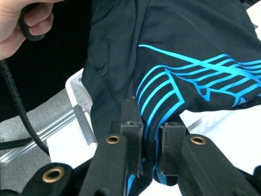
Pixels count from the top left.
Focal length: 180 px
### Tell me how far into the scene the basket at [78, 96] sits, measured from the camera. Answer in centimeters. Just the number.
31.9

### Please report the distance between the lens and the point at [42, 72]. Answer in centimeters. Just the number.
100.2

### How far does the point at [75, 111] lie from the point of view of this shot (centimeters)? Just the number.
28.3

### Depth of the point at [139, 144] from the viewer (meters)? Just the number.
0.079

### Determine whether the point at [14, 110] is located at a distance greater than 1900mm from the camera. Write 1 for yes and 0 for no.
0

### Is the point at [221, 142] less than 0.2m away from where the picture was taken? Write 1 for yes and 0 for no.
0

